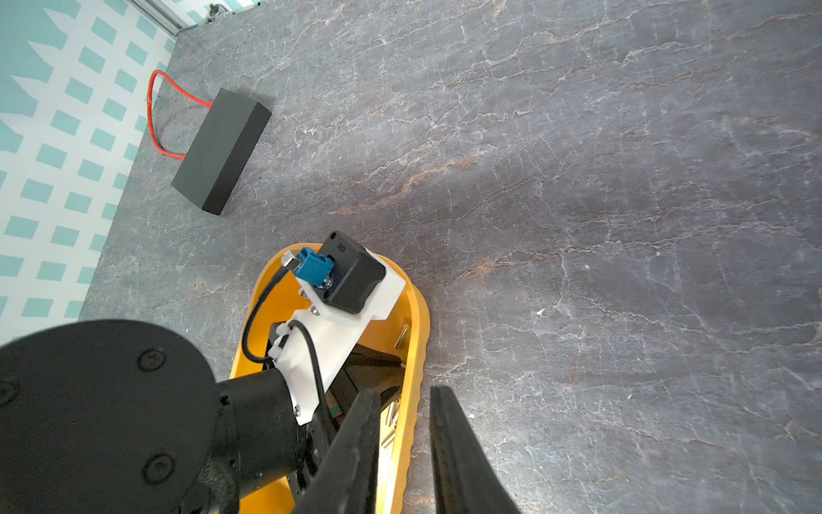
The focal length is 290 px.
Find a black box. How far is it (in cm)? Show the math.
Pixel: (238, 116)
Edges: (193, 202), (247, 97)
Size in pixels = sqrt((247 - 193)^2 + (202 - 97)^2) = 118 px
True size ≈ 15.9 cm
Distance = focal length * true size / size in pixels = 290 * 15.9 / 118 = 39.1 cm
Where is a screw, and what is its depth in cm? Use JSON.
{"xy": [158, 470], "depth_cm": 8.3}
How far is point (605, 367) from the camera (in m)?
0.209
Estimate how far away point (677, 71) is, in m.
0.234
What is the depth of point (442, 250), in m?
0.276
